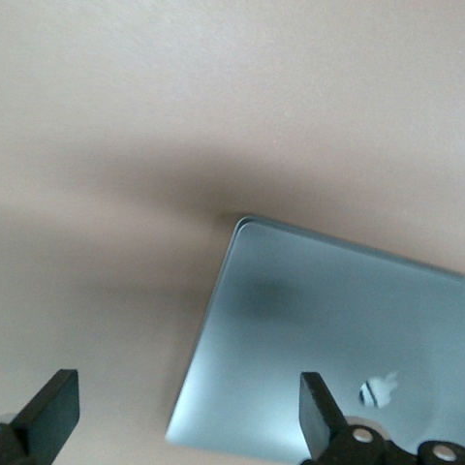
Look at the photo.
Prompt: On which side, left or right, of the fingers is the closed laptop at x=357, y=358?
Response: Right.

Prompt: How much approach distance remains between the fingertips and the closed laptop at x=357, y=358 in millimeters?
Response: 131 mm.

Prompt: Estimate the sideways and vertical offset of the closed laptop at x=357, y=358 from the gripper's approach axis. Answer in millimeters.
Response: Right by 125 mm / down by 47 mm.

